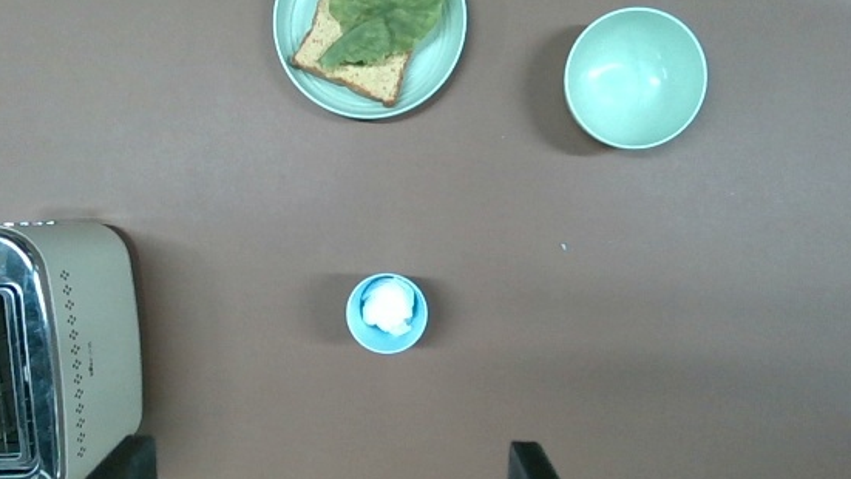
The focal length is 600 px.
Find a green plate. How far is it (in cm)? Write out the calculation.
Pixel: (436, 56)
Edge pixels: (274, 21), (465, 21)
Span in the image = 465 − 274 = 191 px
Real span ≈ 19.8 cm
Distance from the camera = focal length × real span ÷ span in the image = 600 × 19.8 ÷ 191 = 62.2 cm
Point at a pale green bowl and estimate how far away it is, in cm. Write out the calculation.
Pixel: (635, 67)
Edge pixels: (635, 8), (635, 149)
Span in the image = 149 − 8 = 141 px
Real span ≈ 13.5 cm
Distance from the camera = focal length × real span ÷ span in the image = 600 × 13.5 ÷ 141 = 57.4 cm
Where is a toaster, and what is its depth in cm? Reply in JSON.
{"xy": [34, 295], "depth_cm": 49.7}
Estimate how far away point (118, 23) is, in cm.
65.0
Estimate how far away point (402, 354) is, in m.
0.66
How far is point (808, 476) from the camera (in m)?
0.64
